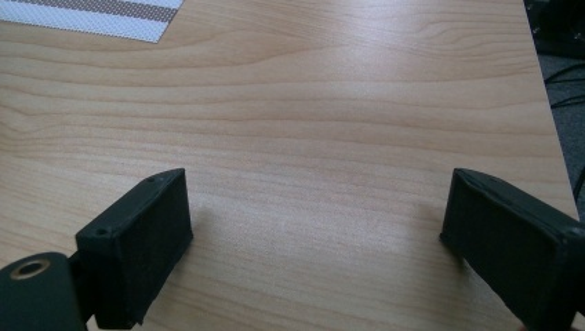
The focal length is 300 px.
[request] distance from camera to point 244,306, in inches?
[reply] 3.6 inches
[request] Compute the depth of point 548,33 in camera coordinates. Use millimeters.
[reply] 1148 millimeters
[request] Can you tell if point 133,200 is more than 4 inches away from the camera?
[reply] Nope
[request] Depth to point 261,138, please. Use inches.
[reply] 4.7 inches
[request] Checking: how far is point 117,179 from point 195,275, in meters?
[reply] 0.047 meters
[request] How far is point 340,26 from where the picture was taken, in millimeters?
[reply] 148 millimeters
